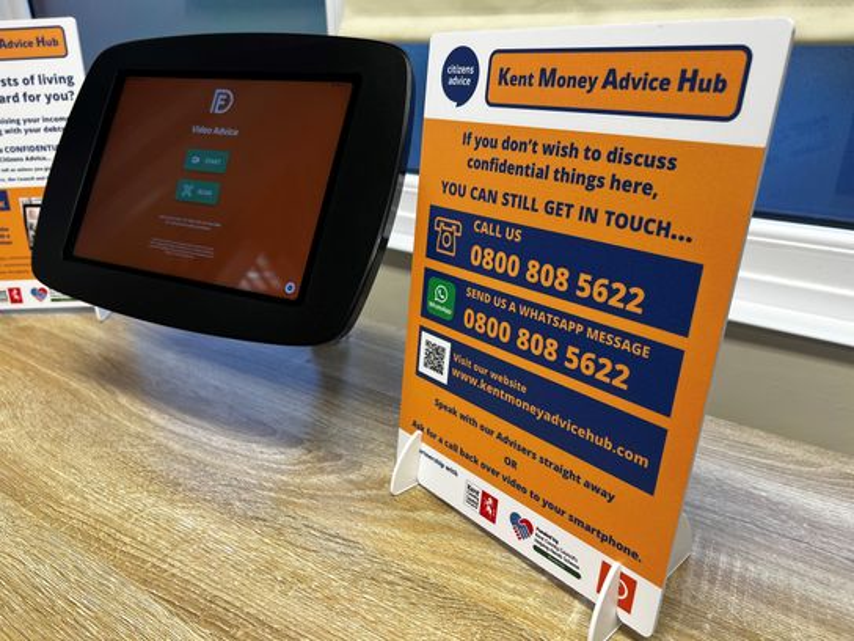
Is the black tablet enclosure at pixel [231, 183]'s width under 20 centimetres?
No.
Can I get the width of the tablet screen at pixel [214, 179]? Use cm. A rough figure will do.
20
